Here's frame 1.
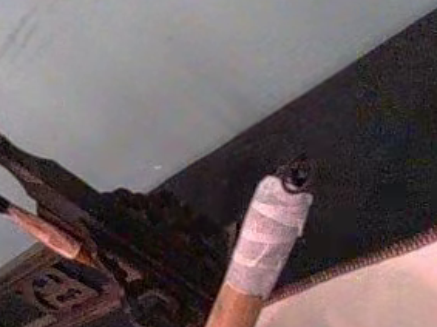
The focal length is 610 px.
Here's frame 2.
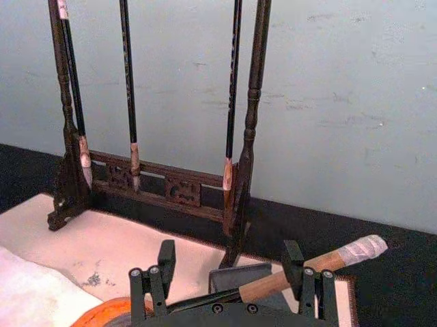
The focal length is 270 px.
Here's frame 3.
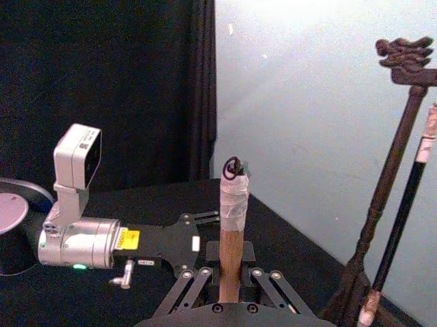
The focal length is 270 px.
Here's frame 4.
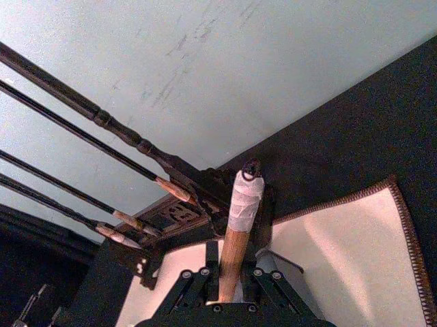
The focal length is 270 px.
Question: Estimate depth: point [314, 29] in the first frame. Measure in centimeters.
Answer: ~37.7 centimeters

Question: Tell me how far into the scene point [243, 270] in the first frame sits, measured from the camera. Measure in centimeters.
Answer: ~16.5 centimeters

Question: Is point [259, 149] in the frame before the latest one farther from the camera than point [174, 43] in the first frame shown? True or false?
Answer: true

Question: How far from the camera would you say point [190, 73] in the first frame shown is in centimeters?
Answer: ~41.1 centimeters

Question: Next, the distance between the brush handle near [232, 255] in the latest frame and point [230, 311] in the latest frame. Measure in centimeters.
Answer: ~4.3 centimeters

